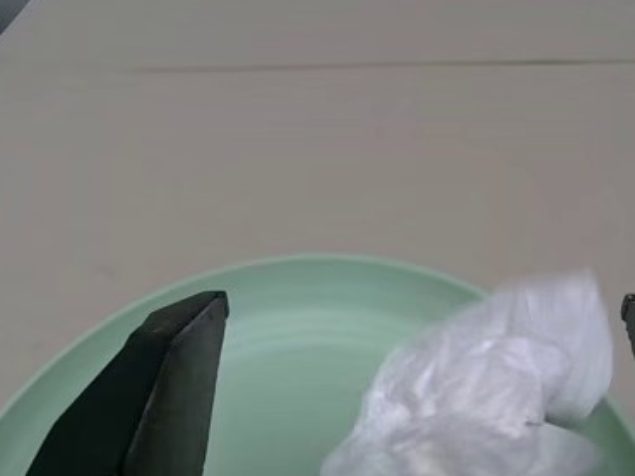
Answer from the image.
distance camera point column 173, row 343 roughly 9.4 cm
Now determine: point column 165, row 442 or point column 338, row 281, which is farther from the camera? point column 338, row 281
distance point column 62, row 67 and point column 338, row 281 roughly 27.7 cm
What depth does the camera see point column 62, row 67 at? roughly 42.8 cm
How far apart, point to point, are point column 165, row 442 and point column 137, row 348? roughly 1.3 cm
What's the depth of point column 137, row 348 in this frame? roughly 9.3 cm
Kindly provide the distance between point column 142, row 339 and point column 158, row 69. roughly 34.5 cm
